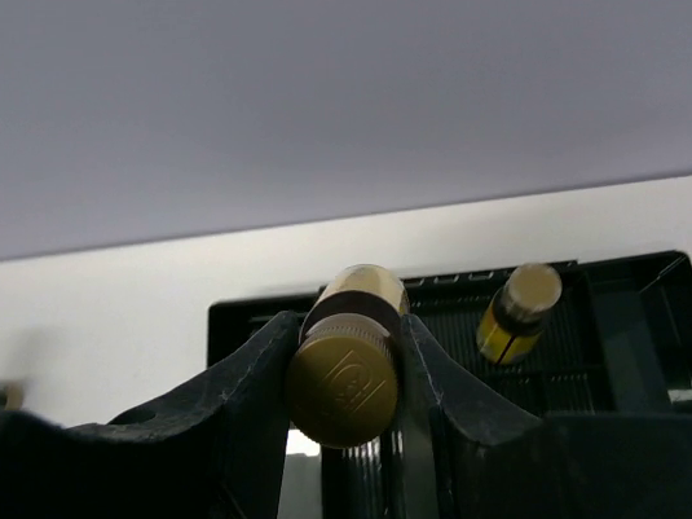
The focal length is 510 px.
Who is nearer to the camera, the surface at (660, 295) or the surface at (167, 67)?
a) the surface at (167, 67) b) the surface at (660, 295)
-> a)
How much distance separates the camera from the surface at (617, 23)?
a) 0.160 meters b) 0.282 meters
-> b)
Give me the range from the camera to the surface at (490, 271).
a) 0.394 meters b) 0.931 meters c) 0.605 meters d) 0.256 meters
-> a)
